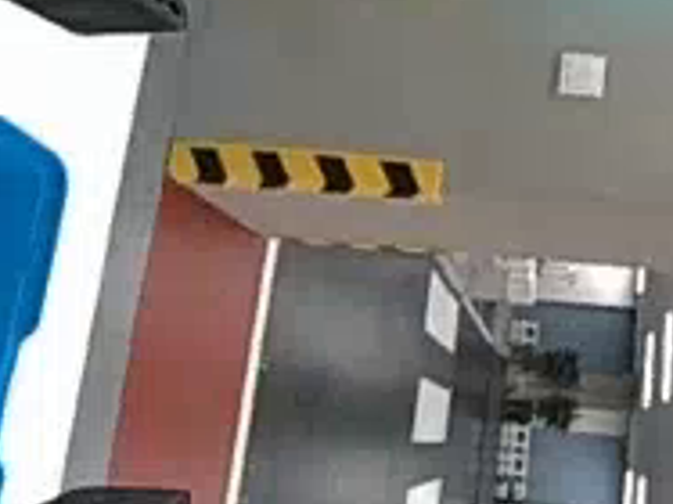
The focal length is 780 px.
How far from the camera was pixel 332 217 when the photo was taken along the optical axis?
2.60 metres

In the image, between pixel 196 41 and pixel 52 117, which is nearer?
pixel 52 117

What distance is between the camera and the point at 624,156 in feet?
6.56

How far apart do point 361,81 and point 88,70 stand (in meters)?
1.61

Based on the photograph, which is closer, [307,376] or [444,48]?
[444,48]

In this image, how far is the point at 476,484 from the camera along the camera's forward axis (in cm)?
1174.2

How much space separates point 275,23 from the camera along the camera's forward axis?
238.7cm

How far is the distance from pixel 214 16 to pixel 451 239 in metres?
1.03

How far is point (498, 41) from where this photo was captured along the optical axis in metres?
2.18

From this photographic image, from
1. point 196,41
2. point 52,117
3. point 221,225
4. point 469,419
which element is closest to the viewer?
point 52,117

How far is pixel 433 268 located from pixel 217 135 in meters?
4.83

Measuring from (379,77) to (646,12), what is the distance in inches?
30.58

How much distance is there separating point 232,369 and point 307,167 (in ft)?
3.80

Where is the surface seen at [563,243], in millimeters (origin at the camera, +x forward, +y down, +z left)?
(2485, -30, -744)

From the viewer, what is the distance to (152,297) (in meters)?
2.65

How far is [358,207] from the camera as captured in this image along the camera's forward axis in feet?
7.93

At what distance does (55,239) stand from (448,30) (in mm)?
1857

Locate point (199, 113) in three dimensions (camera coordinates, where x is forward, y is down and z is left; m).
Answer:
(2.373, -0.403, 0.382)

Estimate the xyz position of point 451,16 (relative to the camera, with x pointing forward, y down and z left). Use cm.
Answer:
(224.2, -68.4, -33.7)

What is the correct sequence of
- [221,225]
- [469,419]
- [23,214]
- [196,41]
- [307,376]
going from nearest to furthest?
[23,214] → [196,41] → [221,225] → [307,376] → [469,419]

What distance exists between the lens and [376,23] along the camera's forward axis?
7.546 ft

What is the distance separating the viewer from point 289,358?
3.68 metres

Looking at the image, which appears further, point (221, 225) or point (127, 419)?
point (221, 225)
